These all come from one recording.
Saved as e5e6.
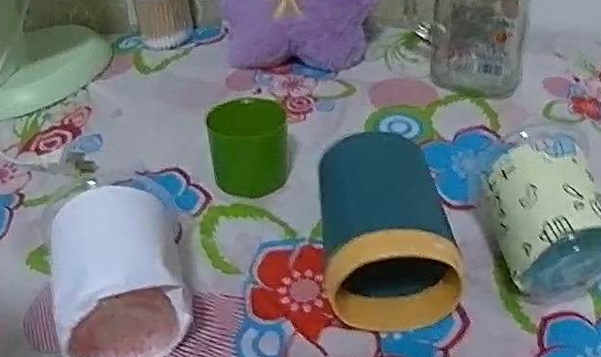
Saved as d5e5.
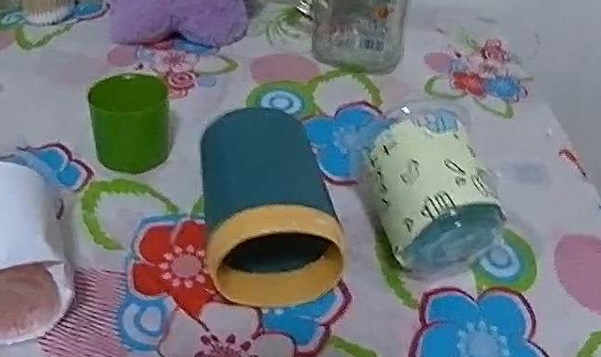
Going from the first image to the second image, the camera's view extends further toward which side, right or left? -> right
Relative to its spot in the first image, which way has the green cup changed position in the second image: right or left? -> left
